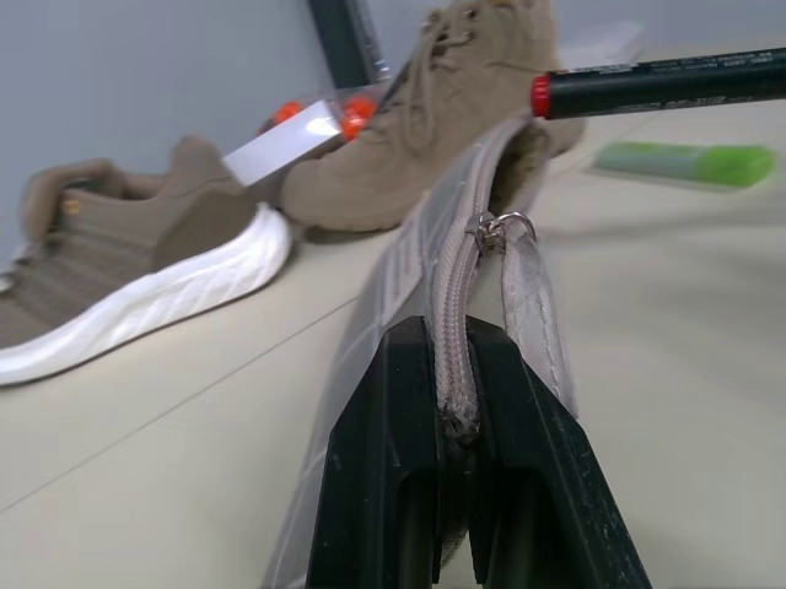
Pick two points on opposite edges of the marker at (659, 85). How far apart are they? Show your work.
Real size ≈ 1.6 cm
Edges: (657, 62), (661, 109)
Size in the image = √((661 − 657)² + (109 − 62)²) = 47 px
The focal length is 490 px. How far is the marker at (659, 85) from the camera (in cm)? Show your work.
Distance = focal length × real size / size in the image = 490 × 1.6 / 47 = 16.7 cm
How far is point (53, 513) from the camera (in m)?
0.208
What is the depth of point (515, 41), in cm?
35.2
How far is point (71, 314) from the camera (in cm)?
31.6
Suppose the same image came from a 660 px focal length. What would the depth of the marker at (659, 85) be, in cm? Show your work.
Distance = focal length × real size / size in the image = 660 × 1.6 / 47 = 22.5 cm
